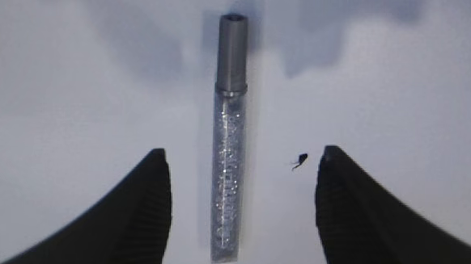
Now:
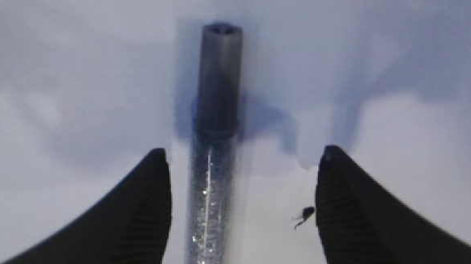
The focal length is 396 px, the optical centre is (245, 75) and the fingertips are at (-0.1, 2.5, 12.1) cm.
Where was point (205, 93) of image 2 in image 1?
[222, 63]
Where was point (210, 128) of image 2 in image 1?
[225, 90]
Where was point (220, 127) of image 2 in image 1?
[233, 90]
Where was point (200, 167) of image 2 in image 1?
[219, 118]
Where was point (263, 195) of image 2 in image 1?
[268, 144]
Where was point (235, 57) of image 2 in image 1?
[244, 37]
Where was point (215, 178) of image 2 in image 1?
[231, 126]
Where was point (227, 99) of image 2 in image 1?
[238, 68]
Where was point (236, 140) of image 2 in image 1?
[246, 99]
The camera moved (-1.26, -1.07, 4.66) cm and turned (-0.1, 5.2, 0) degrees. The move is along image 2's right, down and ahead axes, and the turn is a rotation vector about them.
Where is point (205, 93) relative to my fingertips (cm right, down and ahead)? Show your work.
Match in image 1: (222, 63)
Lens distortion: small
With the camera's turn undone = (222, 63) rotated by (0.1, -5.2, 0) degrees = (186, 62)
Parallax in y = 62 - 93 = -31 px
Pixels from centre = 62 - 75 = -13 px
Depth = (focal length * move down - pixels from centre * move ahead) / parallax = (396 * (-1.07) - (-13) * 4.66) / (-31) = (-423.72 - (-60.58)) / (-31) = -363.14 / (-31) = 11.7 cm
Right of the camera = (x - centre x) * depth / focal length = (205 - 245) * 11.7 / 396 = -1.2 cm
Down from the camera = (y - centre y) * depth / focal length = (93 - 75) * 11.7 / 396 = 0.5 cm
From the fingertips = (right, down, depth) - fingertips = (-1.2, 0.5, 11.7) - (-0.1, 2.5, 12.1) = (-1.1, -2.0, -0.4) cm
Between the fingers? no
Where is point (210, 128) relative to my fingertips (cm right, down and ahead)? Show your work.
Match in image 1: (225, 90)
Lens distortion: small
With the camera's turn undone = (225, 90) rotated by (0.1, -5.2, 0) degrees = (189, 89)
Parallax in y = 89 - 128 = -39 px
Pixels from centre = 89 - 75 = 14 px
Depth = (focal length * move down - pixels from centre * move ahead) / parallax = (396 * (-1.07) - 14 * 4.66) / (-39) = (-423.72 - 65.24) / (-39) = -488.96 / (-39) = 12.5 cm
Right of the camera = (x - centre x) * depth / focal length = (210 - 245) * 12.5 / 396 = -1.1 cm
Down from the camera = (y - centre y) * depth / focal length = (128 - 75) * 12.5 / 396 = 1.7 cm
From the fingertips = (right, down, depth) - fingertips = (-1.1, 1.7, 12.5) - (-0.1, 2.5, 12.1) = (-1.0, -0.8, 0.4) cm
Between the fingers? maybe
